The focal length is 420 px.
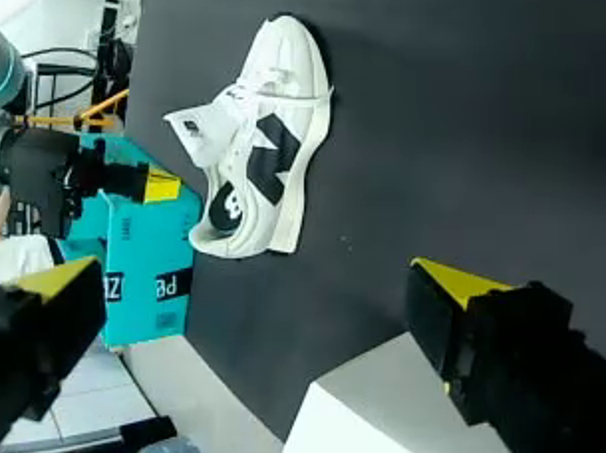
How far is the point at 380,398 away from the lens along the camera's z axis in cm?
30.6

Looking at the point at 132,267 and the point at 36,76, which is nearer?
the point at 132,267

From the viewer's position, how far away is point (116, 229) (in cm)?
58.0

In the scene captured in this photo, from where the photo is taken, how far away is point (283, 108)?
1.399 feet

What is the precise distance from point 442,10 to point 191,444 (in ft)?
9.676

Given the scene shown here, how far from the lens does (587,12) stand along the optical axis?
9.56 inches

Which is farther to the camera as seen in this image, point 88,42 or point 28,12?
point 88,42

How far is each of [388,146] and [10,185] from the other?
1.256ft

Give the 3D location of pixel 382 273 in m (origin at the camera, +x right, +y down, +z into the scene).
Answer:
(0.083, 0.051, 0.433)

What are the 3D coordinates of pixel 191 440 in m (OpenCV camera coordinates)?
(-0.701, 1.551, 2.601)

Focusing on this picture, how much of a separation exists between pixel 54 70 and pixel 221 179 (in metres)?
2.874

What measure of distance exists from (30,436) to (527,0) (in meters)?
3.373

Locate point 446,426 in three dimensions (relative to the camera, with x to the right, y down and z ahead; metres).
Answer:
(0.109, 0.158, 0.281)

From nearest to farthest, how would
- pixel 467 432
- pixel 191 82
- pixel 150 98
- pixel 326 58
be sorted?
pixel 467 432
pixel 326 58
pixel 191 82
pixel 150 98

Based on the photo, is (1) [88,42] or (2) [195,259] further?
(1) [88,42]

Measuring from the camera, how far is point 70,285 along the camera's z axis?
91mm

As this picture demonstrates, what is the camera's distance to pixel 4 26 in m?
2.258

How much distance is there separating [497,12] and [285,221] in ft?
1.077

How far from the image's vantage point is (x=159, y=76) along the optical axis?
744 mm

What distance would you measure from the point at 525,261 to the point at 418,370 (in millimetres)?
129

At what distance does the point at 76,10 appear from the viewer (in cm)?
258.5

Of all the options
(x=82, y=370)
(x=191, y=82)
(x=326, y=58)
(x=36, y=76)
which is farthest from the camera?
(x=82, y=370)

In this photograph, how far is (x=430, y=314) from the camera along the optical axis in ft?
0.332
